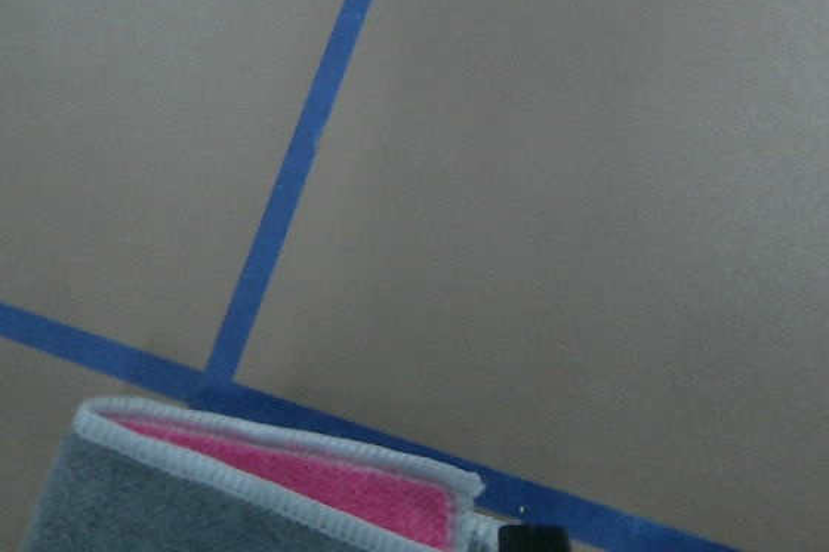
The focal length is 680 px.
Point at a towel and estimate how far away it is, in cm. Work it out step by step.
Location: (150, 477)
Endpoints: (49, 475), (475, 475)
Span in the image = 475 − 49 = 426 px
True span ≈ 11.2 cm
Distance from the camera = focal length × true span / span in the image = 680 × 11.2 / 426 = 17.9 cm
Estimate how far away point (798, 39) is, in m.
0.206
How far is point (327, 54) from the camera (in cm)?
23.5
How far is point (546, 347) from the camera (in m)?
0.189
